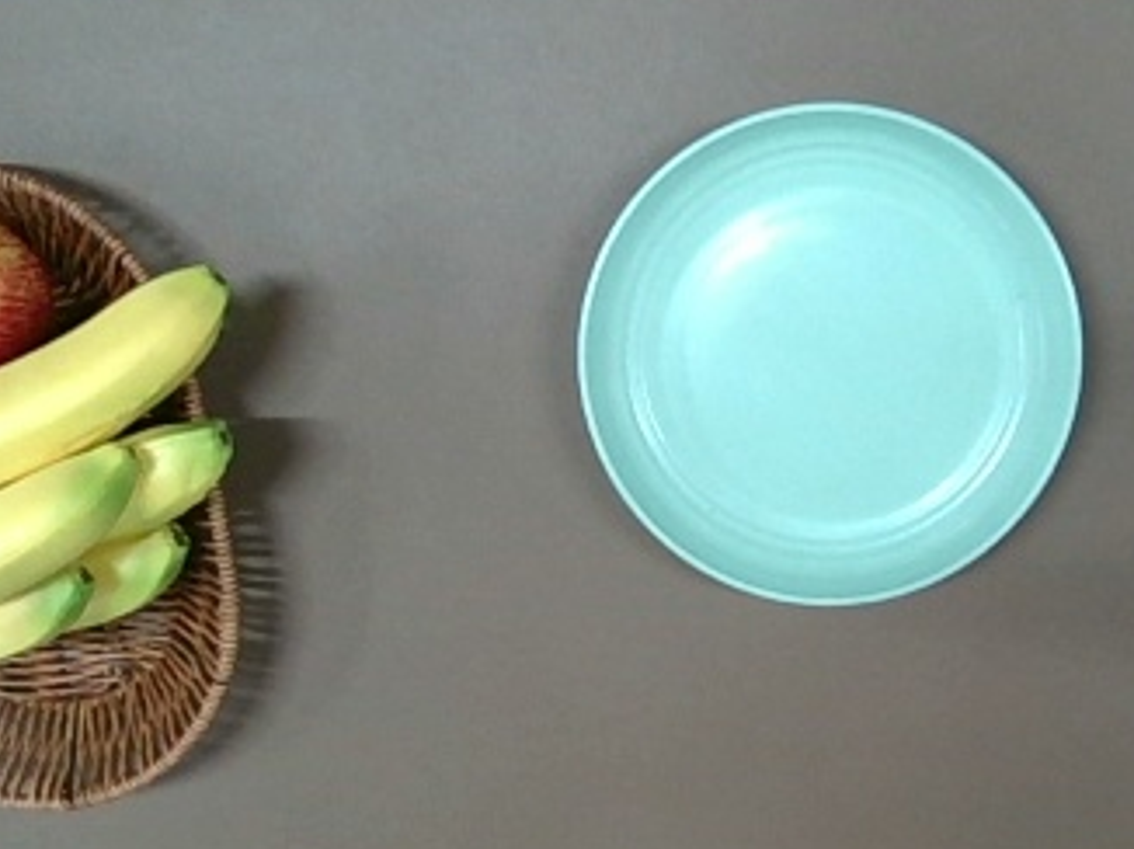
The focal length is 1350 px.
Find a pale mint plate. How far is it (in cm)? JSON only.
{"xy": [829, 328], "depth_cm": 54.9}
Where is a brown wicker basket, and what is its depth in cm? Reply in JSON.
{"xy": [78, 721], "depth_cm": 60.5}
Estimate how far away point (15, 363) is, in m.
0.509
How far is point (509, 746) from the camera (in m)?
0.608
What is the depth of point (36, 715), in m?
0.607
